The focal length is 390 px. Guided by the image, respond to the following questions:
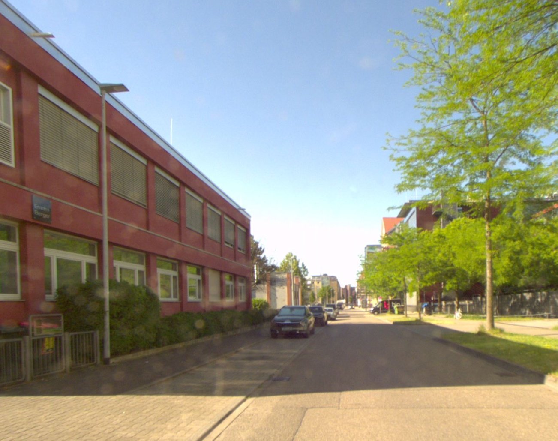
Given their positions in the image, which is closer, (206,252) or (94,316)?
(94,316)

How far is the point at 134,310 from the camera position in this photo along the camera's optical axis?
11.8 metres

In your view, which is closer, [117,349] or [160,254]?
[117,349]

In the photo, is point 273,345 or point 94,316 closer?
point 94,316

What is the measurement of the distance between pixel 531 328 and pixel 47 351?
2266 cm

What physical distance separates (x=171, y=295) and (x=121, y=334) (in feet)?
24.6

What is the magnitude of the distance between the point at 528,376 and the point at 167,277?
602 inches

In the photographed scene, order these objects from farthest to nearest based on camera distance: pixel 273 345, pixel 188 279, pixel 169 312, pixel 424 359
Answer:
pixel 188 279 → pixel 169 312 → pixel 273 345 → pixel 424 359

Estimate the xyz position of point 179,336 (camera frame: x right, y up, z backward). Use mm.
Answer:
(-3556, -4247, -14457)

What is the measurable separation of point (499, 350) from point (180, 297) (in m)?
14.3

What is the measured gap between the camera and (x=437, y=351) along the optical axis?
1280cm

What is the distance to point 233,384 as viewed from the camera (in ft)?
27.3

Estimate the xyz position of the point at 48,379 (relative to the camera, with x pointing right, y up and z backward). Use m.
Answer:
(-4.90, -3.46, -8.82)

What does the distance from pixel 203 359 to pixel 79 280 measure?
4.40 meters

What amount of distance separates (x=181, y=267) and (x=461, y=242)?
21743 millimetres

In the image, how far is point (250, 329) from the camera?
79.4 feet

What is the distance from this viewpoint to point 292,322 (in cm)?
1848

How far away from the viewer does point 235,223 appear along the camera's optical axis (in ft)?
94.3

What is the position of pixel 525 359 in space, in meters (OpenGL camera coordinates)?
(6.57, -3.56, -8.98)

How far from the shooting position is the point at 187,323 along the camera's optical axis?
1540 cm

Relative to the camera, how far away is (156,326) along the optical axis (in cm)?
1294

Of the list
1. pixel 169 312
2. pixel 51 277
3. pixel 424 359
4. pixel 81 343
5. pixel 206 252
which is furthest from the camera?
pixel 206 252

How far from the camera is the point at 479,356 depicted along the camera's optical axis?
395 inches
